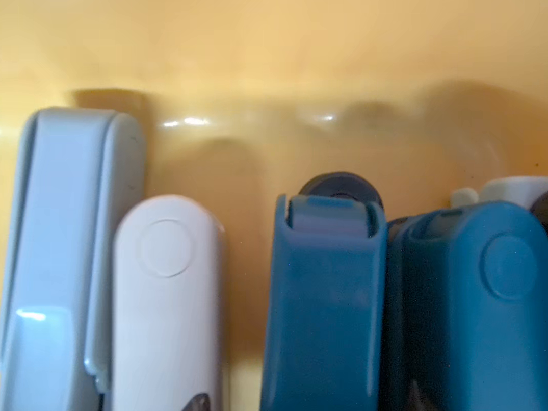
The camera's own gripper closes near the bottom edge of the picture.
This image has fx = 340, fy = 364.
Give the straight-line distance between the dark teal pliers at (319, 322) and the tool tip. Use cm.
Approximately 3.2 cm
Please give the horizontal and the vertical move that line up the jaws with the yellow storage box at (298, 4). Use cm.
0.3 cm left, then 9.3 cm up
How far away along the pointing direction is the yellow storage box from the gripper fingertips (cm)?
Approximately 4.0 cm
